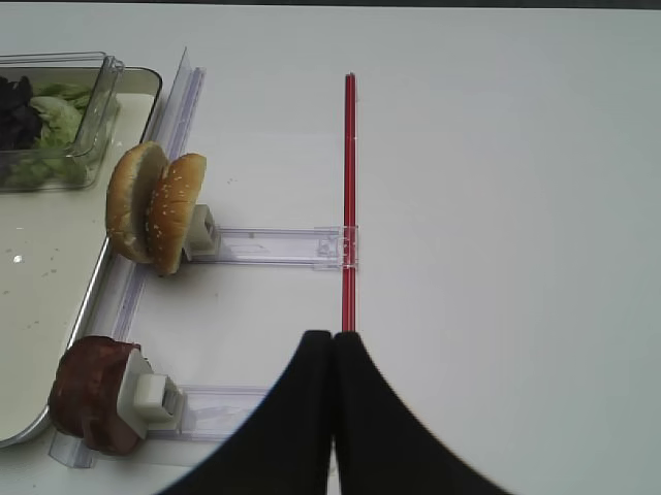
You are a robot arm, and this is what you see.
Across the image, toward the standing meat patties located at (88, 407), which way does the red strip located at (350, 186) need to go? Left or right? -> left
Judging by the photo, is the upright bun halves located at (156, 211) more to the left or more to the right than the red strip located at (350, 186)? -> left
Compared with 2 inches, is the upright bun halves located at (156, 211) narrower? -> yes
Compared with the standing meat patties located at (88, 407), is the upright bun halves located at (156, 211) down or up in the picture? -> up
Tell me whether the red strip located at (350, 186) has to head closer to the camera or farther from the camera to reach the standing meat patties located at (88, 407). -> closer
Using the standing meat patties located at (88, 407) as the origin, is the red strip located at (350, 186) up or down along the image's vertical axis? -> up
